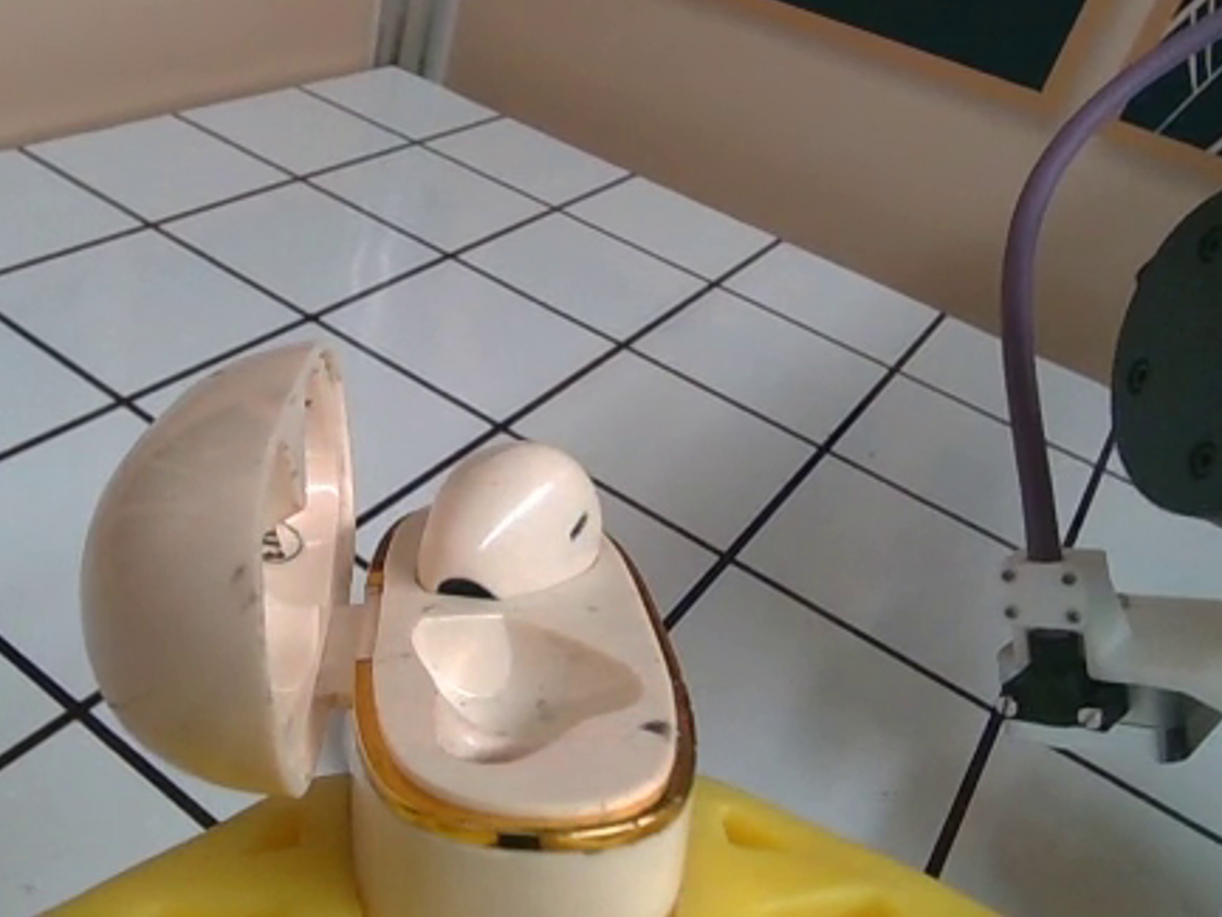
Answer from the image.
check: width of the earbud < 3 centimeters?
Yes.
How far back from the lens is the lid? (in cm) A rough figure will do. Use a full sentence.
The camera is separated from the lid by 6 centimeters.
